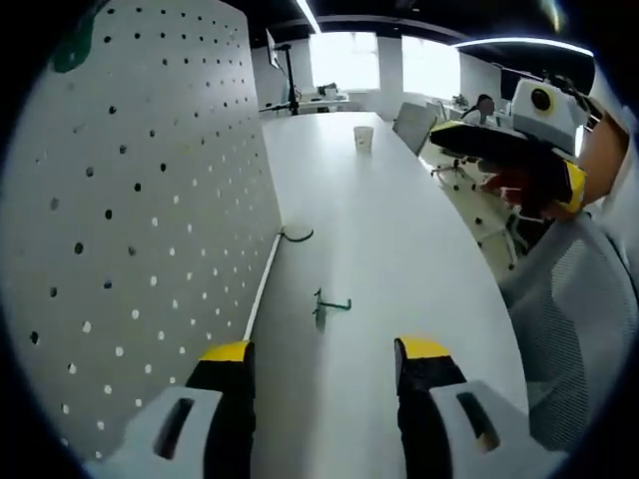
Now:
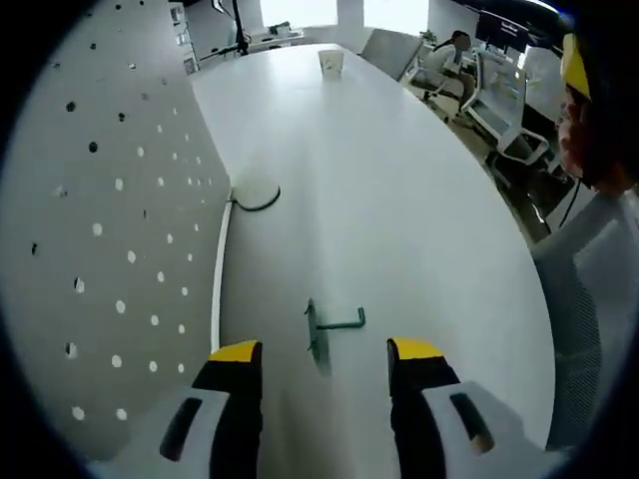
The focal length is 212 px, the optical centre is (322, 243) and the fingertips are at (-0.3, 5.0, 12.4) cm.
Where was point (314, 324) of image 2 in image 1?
[319, 301]
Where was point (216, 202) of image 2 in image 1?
[272, 230]
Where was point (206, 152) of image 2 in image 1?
[266, 186]
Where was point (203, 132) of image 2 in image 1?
[266, 168]
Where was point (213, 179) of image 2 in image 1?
[268, 210]
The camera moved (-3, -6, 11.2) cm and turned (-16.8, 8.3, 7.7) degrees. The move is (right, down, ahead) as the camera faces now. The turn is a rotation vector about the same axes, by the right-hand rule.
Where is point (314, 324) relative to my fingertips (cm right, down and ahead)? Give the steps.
Match in image 1: (319, 301)
Lens distortion: small
With the camera's turn undone = (319, 301) rotated by (16.8, -8.3, -7.7) degrees = (292, 240)
Shift in y = 240 - 324 = -84 px
Pixels from centre = 240 - 243 = -3 px
Depth = (focal length * move down - pixels from centre * move ahead) / shift = (212 * (-6) - (-3) * 11.2) / (-84) = (-1272 - (-33.6)) / (-84) = -1238.4 / (-84) = 14.7 cm
Right of the camera: about -0.7 cm
Down from the camera: about 6.0 cm
Offset = (right, down, depth) - fingertips = (-0.7, 6.0, 14.7) - (-0.3, 5.0, 12.4) = (-0.4, 1.0, 2.3) cm
Between the fingers? no
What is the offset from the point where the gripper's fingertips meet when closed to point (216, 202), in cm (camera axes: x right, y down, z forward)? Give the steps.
Match in image 1: (272, 230)
Lens distortion: too large to triangulate
Depth by eye: about 18.2 cm
Right of the camera: about -10.3 cm
Down from the camera: about -4.0 cm
Offset = (right, down, depth) - fingertips = (-10.3, -4.0, 18.2) - (-0.3, 5.0, 12.4) = (-10.0, -9.0, 5.8) cm
Between the fingers? no
